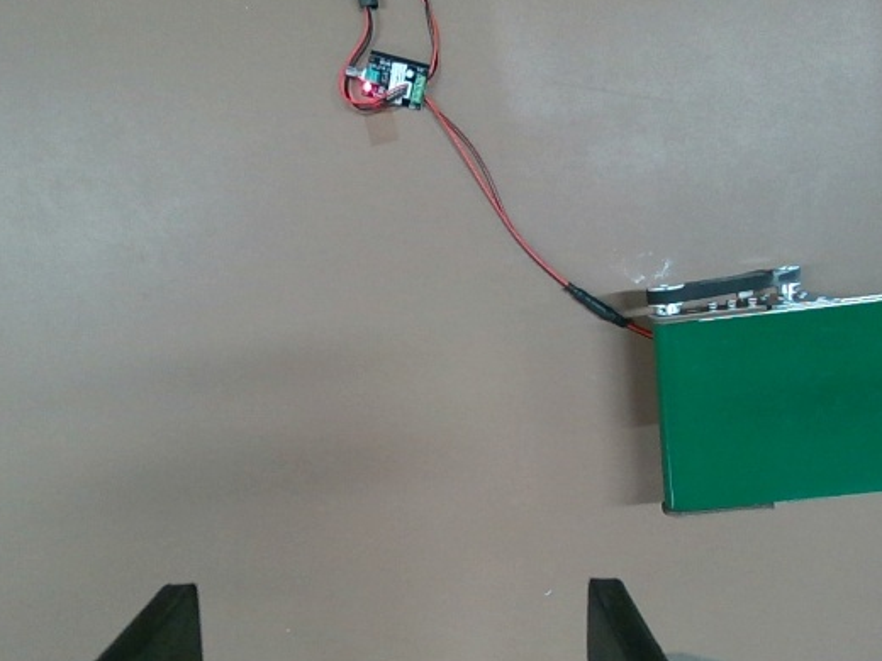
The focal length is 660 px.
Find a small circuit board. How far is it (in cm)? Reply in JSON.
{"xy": [394, 77], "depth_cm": 51.7}
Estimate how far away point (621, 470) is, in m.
0.576
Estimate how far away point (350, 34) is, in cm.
52.4
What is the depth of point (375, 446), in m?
0.586
